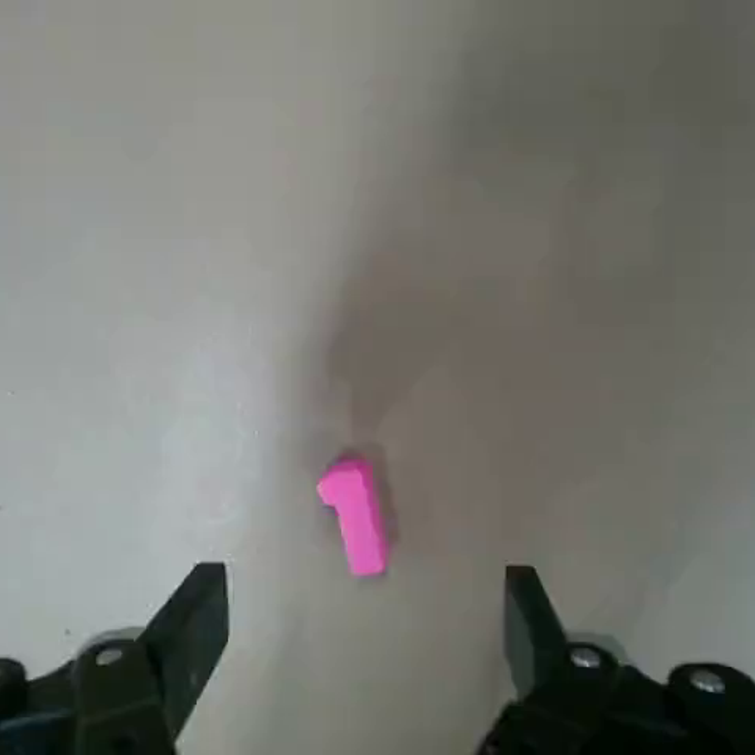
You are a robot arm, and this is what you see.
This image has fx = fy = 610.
Q1. The pink block is the target. How far do I shift sideways and vertically to align? I need it in centimeters. Digits only. Count right and up as positive.
A1. [-1.0, +1.2]

Q2. From the camera, how far is the pink block? I need it in centimeters. Digits only.
A2. 19.9

